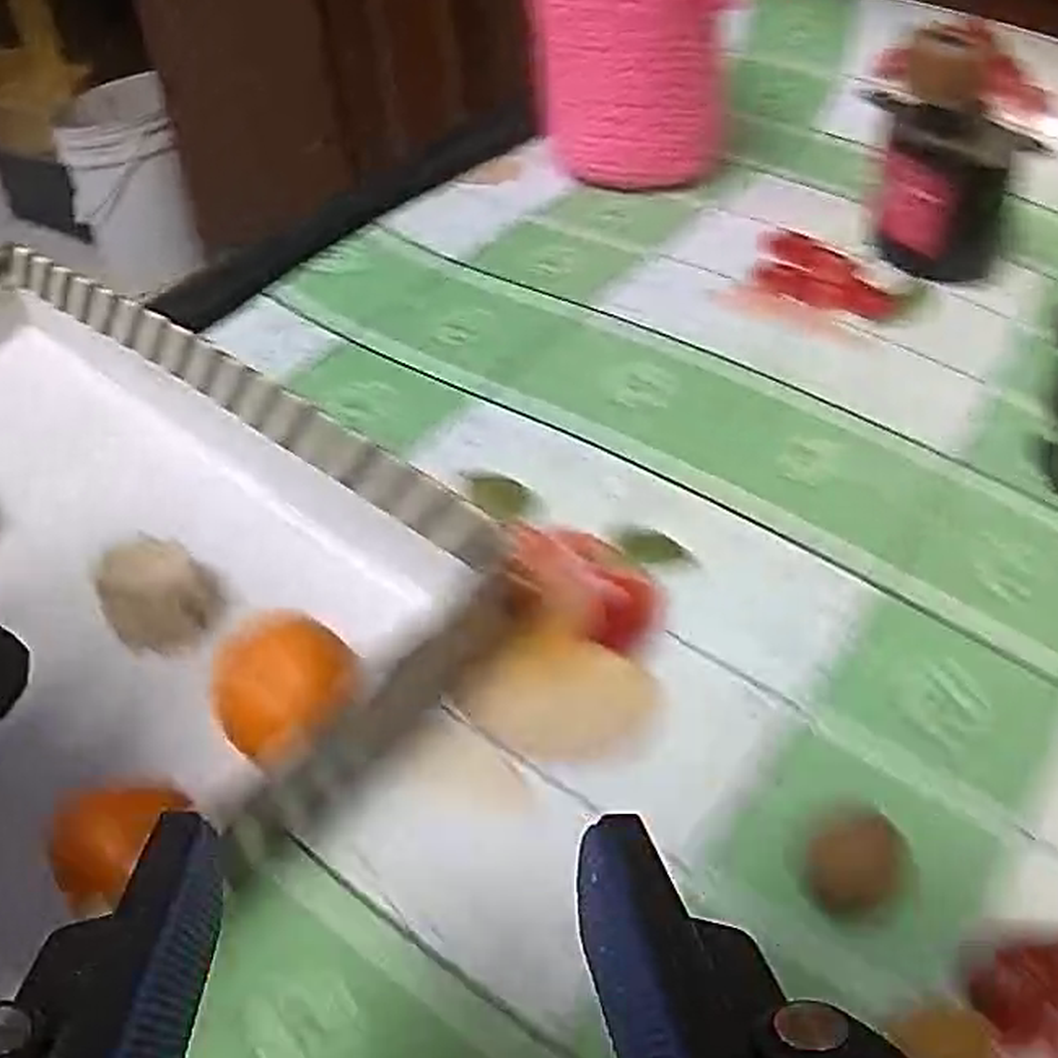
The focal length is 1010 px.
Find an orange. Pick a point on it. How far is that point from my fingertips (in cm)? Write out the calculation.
Where the fingertips would meet: at (402, 857), depth: about 12.9 cm
Orange: at (280, 676), depth: about 20.3 cm
Forward = object depth - fingertip depth = 20.3 - 12.9 = 7.4 cm
Right of the fingertips: about -2.4 cm
Down from the fingertips: about -1.7 cm
Total distance = sqrt(forward^2 + right^2 + down^2) = sqrt(7.4^2 + (-2.4)^2 + (-1.7)^2) = 8.0 cm
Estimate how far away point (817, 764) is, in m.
0.20
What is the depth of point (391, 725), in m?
0.21
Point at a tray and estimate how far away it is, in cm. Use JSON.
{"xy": [171, 440], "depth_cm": 29.2}
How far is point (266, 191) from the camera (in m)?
1.55
